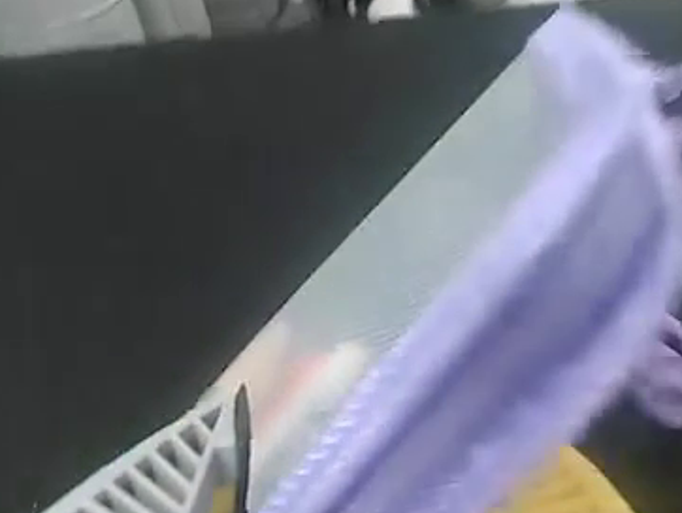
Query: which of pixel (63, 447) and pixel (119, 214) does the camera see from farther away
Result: pixel (119, 214)
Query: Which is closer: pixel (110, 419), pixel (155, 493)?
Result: pixel (155, 493)
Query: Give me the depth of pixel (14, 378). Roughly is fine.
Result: approx. 31 cm
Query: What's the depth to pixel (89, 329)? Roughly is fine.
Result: approx. 33 cm
